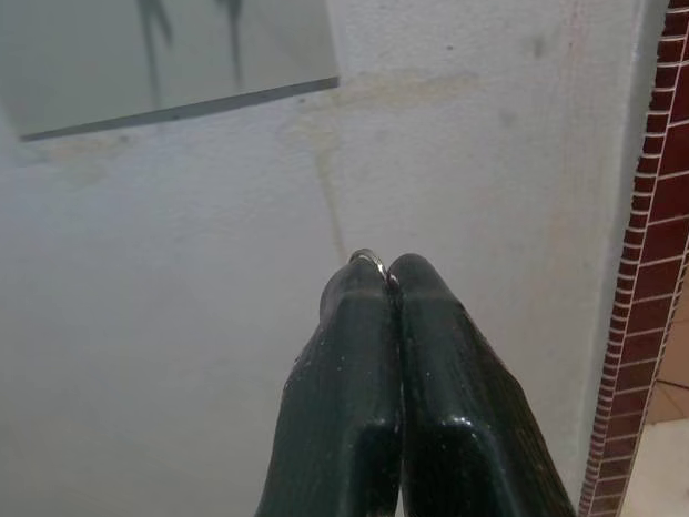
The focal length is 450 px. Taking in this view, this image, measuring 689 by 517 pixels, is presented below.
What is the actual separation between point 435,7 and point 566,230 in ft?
0.898

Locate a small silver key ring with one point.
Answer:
[370, 256]

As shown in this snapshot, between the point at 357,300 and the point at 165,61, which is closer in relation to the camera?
the point at 357,300

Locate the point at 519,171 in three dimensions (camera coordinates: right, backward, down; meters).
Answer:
(0.178, -0.452, -0.089)

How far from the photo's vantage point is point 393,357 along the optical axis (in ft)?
0.215

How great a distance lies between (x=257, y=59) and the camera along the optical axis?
15.11 inches

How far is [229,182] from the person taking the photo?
1.459ft

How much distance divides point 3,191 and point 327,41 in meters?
0.349

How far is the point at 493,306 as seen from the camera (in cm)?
54.0

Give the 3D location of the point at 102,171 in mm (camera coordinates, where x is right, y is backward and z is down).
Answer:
(-236, -433, -85)

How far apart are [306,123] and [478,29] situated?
172 mm

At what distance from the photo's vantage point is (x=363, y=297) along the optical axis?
0.075 meters

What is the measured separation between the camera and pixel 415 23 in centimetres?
37.8

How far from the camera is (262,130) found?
16.46 inches

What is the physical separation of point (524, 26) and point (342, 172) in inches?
8.14

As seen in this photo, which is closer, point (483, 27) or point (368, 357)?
point (368, 357)

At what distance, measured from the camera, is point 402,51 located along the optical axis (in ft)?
1.276

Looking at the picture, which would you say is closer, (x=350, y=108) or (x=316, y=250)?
(x=350, y=108)
